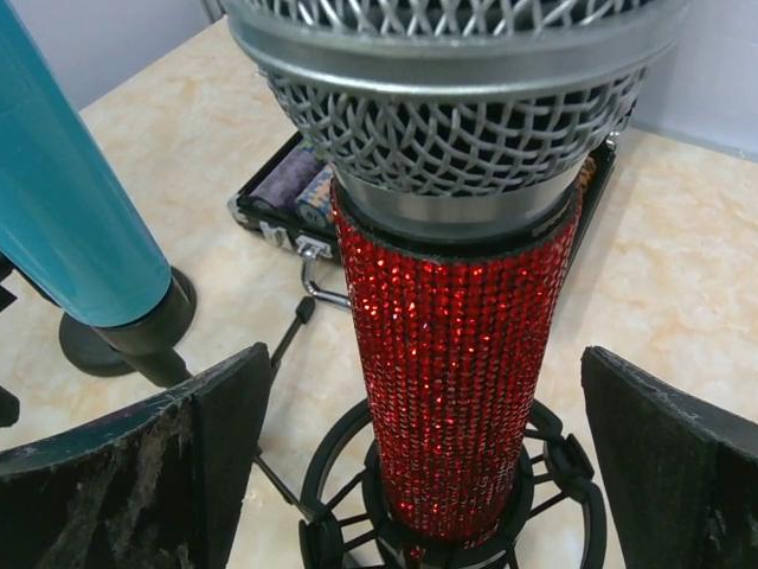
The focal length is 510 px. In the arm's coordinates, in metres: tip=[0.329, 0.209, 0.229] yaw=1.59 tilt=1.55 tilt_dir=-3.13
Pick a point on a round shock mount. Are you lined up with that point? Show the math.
Round shock mount: at (577, 486)
Going straight down, the gripper lands at: (459, 539)
Offset right in the image ≈ 0.047 m
Offset up in the image ≈ -0.022 m (measured in the arm's xy plane; from this camera angle, the point appears above the landing spot)
Image right, in the arm's axes = (cos(yaw), sin(yaw)) = (cos(1.59), sin(1.59)) = (-0.019, 1.000)
Image up, in the arm's axes = (-sin(yaw), cos(yaw)) = (-1.000, -0.019)
Move = offset right × image right + offset up × image up = 0.047 × (-0.019, 1.000) + (-0.022) × (-1.000, -0.019) = (0.021, 0.047) m
Target = tip + move = (0.329, 0.209) + (0.021, 0.047) = (0.350, 0.256) m
Length of the move = √(0.021² + 0.047²) = 0.051 m
Lined up (within 0.02 m)? 0.051 ≥ 0.02, so no
